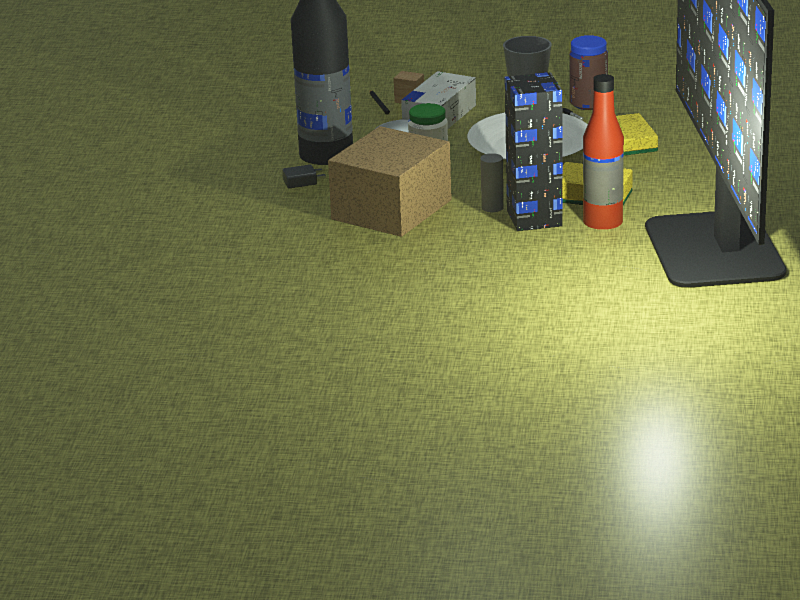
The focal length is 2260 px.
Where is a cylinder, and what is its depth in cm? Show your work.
Position in the image: (492, 182)
Opposite edges: (491, 153), (492, 211)
Span in pixels = sqrt((492 - 491)^2 + (211 - 153)^2) = 58 px
Actual span: about 8.9 cm
Depth = focal length * actual span / span in pixels = 2260 * 8.9 / 58 = 346.8 cm
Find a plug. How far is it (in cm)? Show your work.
Position in the image: (301, 176)
Opposite edges: (283, 178), (316, 174)
Span in pixels = sqrt((316 - 283)^2 + (178 - 174)^2) = 33 px
Actual span: about 5.3 cm
Depth = focal length * actual span / span in pixels = 2260 * 5.3 / 33 = 363.0 cm
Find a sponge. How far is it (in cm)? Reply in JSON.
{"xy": [637, 134], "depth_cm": 360.5}
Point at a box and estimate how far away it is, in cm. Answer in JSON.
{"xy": [444, 95], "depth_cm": 371.4}
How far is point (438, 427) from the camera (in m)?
2.89
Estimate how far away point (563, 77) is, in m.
3.90
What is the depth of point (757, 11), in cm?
289.5
